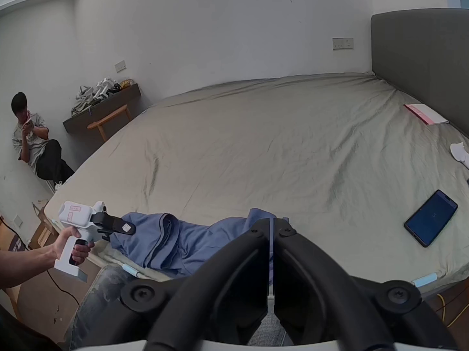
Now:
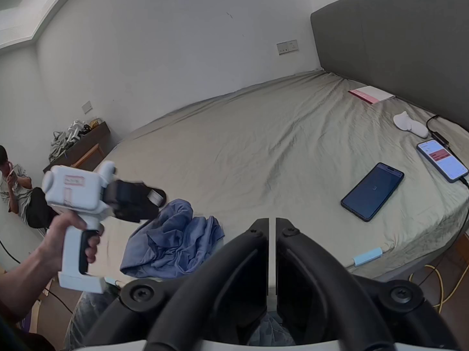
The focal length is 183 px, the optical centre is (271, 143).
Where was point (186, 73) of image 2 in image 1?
[233, 49]
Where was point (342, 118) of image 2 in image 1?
[401, 134]
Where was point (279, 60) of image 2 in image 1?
[332, 55]
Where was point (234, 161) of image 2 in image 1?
[291, 155]
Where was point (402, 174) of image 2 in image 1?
[456, 205]
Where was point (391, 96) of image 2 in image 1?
[445, 122]
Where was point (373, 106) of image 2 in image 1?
[429, 128]
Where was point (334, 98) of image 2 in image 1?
[391, 109]
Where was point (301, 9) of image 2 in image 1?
[362, 9]
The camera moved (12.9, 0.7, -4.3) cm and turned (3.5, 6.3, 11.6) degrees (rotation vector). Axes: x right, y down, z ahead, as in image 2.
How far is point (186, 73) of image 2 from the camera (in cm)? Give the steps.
Same point in image 1: (233, 49)
Lens distortion: too large to triangulate
Estimated depth ≈ 137.8 cm
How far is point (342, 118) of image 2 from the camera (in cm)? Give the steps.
Same point in image 1: (401, 134)
Lens distortion: too large to triangulate
Estimated depth ≈ 64.2 cm
